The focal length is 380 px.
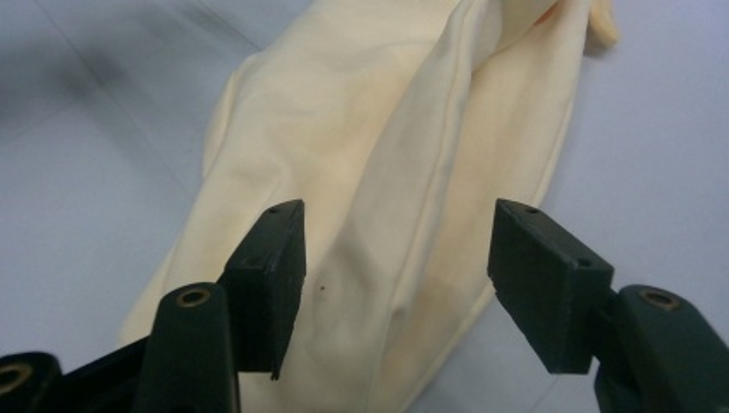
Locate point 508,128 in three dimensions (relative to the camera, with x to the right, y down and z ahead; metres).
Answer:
(0.071, -0.038, 0.184)

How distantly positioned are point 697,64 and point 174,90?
0.30m

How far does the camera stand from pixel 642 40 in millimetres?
213

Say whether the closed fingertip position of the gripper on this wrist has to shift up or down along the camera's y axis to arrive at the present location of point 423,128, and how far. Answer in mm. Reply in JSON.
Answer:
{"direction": "up", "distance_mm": 34}

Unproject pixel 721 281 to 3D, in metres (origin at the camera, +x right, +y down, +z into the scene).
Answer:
(0.142, 0.030, 0.148)

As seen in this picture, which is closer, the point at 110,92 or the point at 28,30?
the point at 110,92

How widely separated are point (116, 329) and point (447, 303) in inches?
5.87

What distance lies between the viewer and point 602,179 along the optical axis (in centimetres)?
17.5

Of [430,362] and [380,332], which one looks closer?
[380,332]

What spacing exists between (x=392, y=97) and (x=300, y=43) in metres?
0.07

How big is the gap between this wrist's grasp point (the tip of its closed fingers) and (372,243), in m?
0.01

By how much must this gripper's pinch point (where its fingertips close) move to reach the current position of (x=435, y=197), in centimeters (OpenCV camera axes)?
(1.5, -0.9, 0.9)

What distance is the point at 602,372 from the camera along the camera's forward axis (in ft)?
0.22

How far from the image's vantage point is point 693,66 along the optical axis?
0.20 m

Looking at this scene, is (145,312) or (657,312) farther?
(145,312)

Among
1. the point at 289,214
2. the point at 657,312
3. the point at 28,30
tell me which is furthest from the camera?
the point at 28,30

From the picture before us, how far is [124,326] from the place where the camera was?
16.2cm

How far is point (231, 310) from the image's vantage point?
7.1cm

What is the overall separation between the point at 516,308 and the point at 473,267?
6.8 centimetres

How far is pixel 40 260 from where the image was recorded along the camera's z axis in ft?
0.63

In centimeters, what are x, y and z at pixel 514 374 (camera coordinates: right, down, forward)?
(5.8, 6.4, 14.2)

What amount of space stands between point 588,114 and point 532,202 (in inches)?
2.72

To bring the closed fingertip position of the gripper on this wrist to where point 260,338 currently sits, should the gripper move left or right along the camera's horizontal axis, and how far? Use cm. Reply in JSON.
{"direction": "left", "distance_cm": 2.9}

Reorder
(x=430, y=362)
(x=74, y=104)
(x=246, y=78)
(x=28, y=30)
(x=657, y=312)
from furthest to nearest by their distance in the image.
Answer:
(x=28, y=30), (x=74, y=104), (x=246, y=78), (x=430, y=362), (x=657, y=312)

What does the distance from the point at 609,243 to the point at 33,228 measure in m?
0.29

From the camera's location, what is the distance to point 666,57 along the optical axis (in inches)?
8.07

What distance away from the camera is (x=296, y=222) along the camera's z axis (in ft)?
0.30
